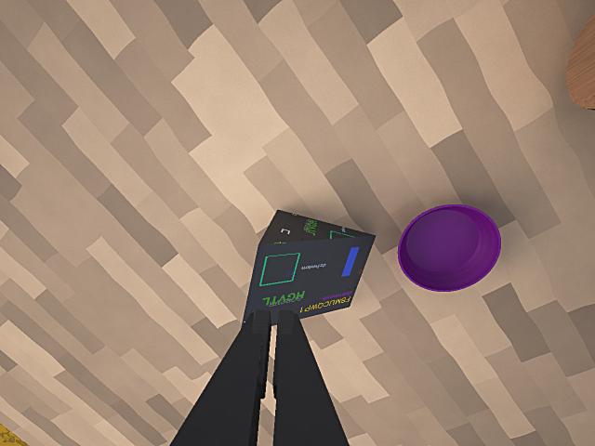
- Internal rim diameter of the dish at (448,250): 5.2 cm
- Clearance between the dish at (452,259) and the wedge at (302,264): 1.6 cm
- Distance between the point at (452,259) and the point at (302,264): 9.2 cm
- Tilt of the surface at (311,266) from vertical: 51 degrees
